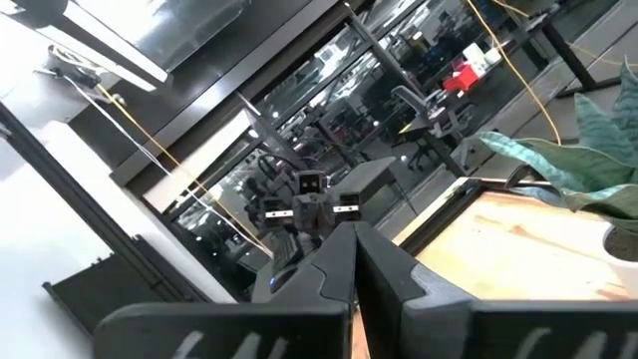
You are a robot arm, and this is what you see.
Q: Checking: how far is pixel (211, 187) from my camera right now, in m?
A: Close to 3.771 metres.
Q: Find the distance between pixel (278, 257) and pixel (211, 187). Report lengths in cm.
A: approx 260.5 centimetres
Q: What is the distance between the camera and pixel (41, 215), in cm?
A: About 311.5 centimetres from the camera.
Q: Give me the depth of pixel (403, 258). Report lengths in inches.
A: About 3.0 inches from the camera.
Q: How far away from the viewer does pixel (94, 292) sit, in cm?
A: Roughly 292.0 centimetres from the viewpoint.
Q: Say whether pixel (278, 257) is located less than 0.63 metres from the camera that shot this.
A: Nope.
